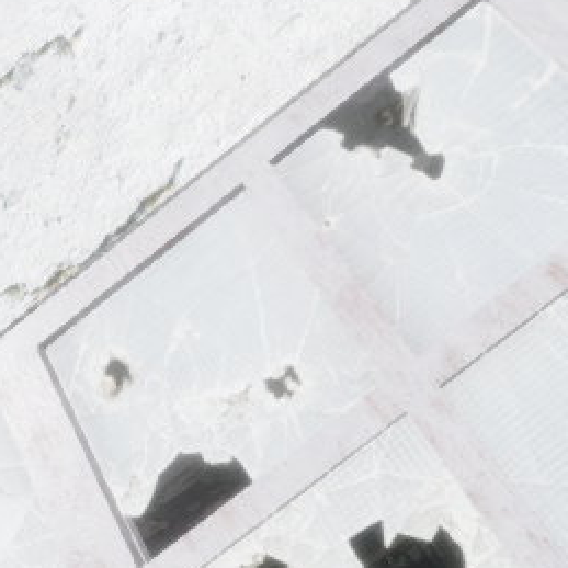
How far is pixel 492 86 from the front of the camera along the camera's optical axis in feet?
22.7

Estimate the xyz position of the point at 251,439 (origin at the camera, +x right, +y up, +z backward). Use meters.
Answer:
(-0.60, -2.86, -13.49)

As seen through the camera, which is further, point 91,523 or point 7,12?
point 7,12

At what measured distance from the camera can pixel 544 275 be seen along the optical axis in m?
2.46

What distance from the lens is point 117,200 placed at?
3148 mm

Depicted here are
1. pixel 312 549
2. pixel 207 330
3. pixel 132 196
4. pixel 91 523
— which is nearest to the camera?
pixel 91 523

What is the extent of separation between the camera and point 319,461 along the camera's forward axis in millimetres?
2584

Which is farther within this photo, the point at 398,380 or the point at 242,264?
the point at 242,264

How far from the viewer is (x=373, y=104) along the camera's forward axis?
672 centimetres

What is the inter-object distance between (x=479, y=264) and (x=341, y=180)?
6.05 meters

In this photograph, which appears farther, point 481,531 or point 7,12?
point 481,531

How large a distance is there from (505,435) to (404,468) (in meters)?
2.95

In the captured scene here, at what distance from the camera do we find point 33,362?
3124mm

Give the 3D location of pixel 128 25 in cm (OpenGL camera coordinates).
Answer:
(-77, 129, -340)

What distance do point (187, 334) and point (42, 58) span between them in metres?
5.24

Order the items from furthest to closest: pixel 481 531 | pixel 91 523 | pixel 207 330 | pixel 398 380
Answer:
pixel 481 531 → pixel 207 330 → pixel 91 523 → pixel 398 380

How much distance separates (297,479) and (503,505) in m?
0.72

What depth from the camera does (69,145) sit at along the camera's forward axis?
3329 millimetres

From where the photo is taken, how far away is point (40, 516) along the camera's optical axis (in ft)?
34.7

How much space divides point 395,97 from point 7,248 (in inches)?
181

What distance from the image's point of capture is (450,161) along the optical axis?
868 cm

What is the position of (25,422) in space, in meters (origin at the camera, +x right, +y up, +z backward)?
(-1.09, -0.57, -3.06)

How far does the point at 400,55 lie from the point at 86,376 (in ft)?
19.8
